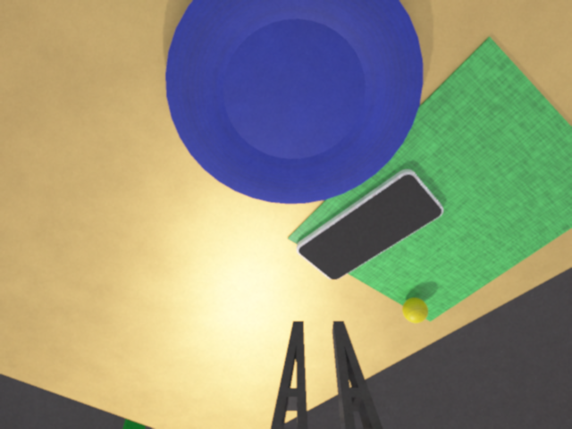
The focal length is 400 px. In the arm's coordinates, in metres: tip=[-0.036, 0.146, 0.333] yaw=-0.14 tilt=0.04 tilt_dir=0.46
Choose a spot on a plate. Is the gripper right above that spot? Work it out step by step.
Plate: pixel (293, 92)
Where the gripper would land: (291, 86)
Gap right in the picture ~ 0.002 m
Gap up in the picture ~ -0.005 m
Picture right, in the arm's axes = (cos(yaw), sin(yaw)) = (cos(-0.14), sin(-0.14)) = (0.990, -0.140)
Picture up, in the arm's axes = (-sin(yaw), cos(yaw)) = (0.140, 0.990)
Move = gap right * picture right + gap up * picture up = 0.002 * (0.990, -0.140) + (-0.005) * (0.140, 0.990) = (0.001, -0.005) m
Goal = tip + move = (-0.036, 0.146) + (0.001, -0.005) = (-0.035, 0.141) m
Distance to move = sqrt(0.001**2 + (-0.005)**2) = 0.005 m
Lined up (within 0.02 m)? 0.005 < 0.02, so yes
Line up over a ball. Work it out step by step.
Ball: pixel (415, 310)
Where the gripper would land: (291, 86)
Gap right in the picture ~ 0.152 m
Gap up in the picture ~ -0.274 m
Picture right, in the arm's axes = (cos(yaw), sin(yaw)) = (cos(-0.14), sin(-0.14)) = (0.990, -0.140)
Picture up, in the arm's axes = (-sin(yaw), cos(yaw)) = (0.140, 0.990)
Move = gap right * picture right + gap up * picture up = 0.152 * (0.990, -0.140) + (-0.274) * (0.140, 0.990) = (0.112, -0.293) m
Goal = tip + move = (-0.036, 0.146) + (0.112, -0.293) = (0.076, -0.147) m
Distance to move = sqrt(0.112**2 + (-0.293)**2) = 0.314 m
Lined up already (within 0.02 m)? 0.314 >= 0.02, so no
